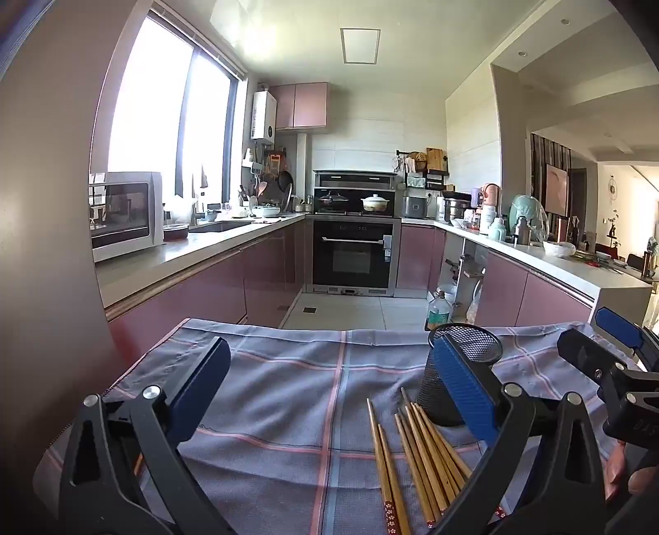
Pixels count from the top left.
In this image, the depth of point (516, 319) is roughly 0.92 meters.
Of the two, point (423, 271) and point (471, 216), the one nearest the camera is point (471, 216).
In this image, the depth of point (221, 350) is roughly 0.09 meters.
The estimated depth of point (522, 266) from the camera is 0.90 meters.
